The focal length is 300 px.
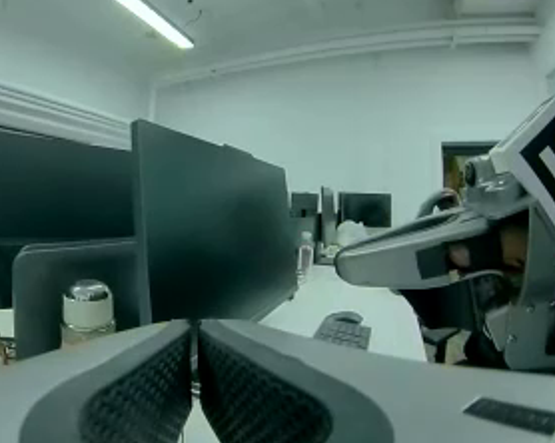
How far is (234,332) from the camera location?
10.1 cm

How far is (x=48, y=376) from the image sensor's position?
0.06 metres

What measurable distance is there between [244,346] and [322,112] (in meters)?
3.77

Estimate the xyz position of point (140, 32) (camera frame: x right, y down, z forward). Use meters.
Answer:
(-1.713, -2.530, 3.230)

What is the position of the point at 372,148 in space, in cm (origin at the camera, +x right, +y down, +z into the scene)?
(110.1, -80.2, 346.1)

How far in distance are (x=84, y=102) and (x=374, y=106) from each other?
137.54 inches

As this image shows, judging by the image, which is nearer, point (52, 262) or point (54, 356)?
point (54, 356)

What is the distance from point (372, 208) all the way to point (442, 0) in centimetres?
262.8

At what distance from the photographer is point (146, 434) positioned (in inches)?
3.08

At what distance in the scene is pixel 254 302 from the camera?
56.4 centimetres

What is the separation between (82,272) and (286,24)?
4134mm

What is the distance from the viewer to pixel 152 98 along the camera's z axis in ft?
13.41

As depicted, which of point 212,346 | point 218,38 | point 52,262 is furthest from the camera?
point 218,38

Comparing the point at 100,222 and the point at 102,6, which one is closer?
the point at 100,222

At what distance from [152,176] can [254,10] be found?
12.591 feet

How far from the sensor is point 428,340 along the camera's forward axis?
1146 millimetres

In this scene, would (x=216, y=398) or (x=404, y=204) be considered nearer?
(x=216, y=398)

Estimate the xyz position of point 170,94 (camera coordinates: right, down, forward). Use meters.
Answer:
(-1.537, -1.904, 4.037)

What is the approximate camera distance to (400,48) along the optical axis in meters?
3.19

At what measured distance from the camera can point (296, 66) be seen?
3616 millimetres

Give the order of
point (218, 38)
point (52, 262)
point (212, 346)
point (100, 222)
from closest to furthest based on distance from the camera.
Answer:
point (212, 346)
point (52, 262)
point (100, 222)
point (218, 38)

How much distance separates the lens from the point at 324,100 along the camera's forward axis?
11.652 ft

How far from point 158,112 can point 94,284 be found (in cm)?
433.6
